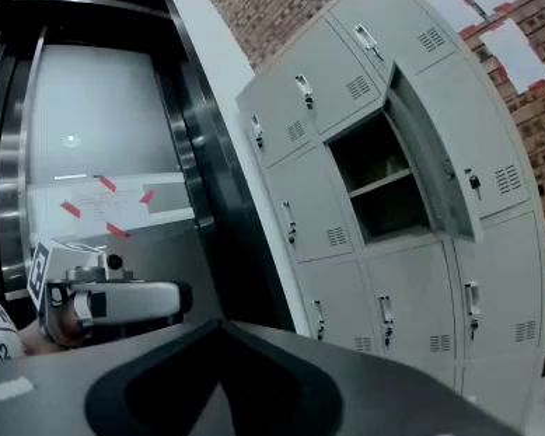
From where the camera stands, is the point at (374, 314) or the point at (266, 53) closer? point at (374, 314)
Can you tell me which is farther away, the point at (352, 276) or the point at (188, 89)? point at (188, 89)
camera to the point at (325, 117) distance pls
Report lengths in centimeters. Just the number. 76.9
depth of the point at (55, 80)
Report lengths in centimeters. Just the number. 58.9
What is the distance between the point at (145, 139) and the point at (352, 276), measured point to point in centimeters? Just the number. 109.5
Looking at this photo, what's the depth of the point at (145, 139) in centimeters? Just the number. 86.3
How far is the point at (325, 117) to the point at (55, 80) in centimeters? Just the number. 129.2
